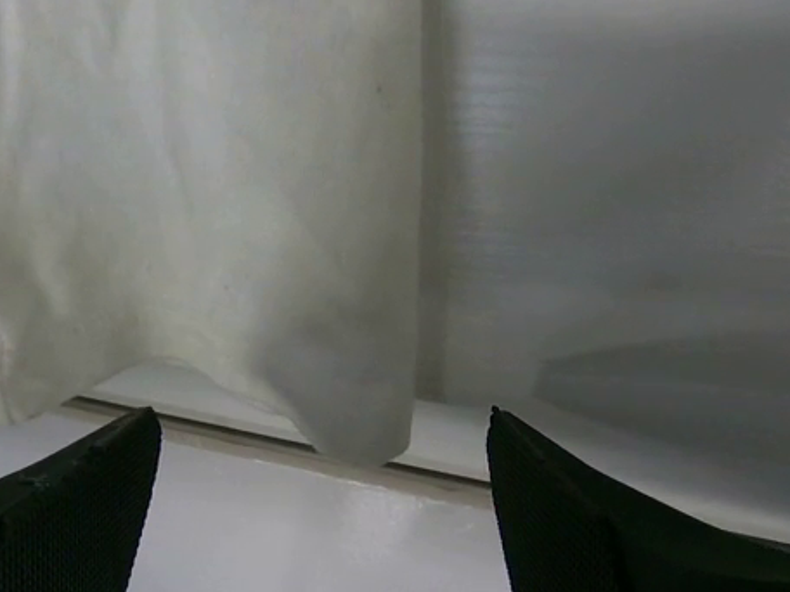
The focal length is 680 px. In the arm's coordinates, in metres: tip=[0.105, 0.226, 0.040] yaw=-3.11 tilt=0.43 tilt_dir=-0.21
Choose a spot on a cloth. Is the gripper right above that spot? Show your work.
Cloth: at (142, 139)
Where the gripper would land: (347, 381)
Error right in the picture: about -0.057 m
Error up in the picture: about 0.043 m
Picture right, in the arm's axes = (cos(yaw), sin(yaw)) = (cos(-3.11), sin(-3.11)) = (-1.000, -0.032)
Picture up, in the arm's axes = (-sin(yaw), cos(yaw)) = (0.032, -1.000)
Move = error right * picture right + error up * picture up = -0.057 * (-1.000, -0.032) + 0.043 * (0.032, -1.000) = (0.058, -0.041) m
Target = tip + move = (0.105, 0.226) + (0.058, -0.041) = (0.163, 0.185) m
Length of the move = sqrt(0.058^2 + (-0.041)^2) = 0.071 m
Lined up (within 0.02 m)? 0.071 >= 0.02, so no
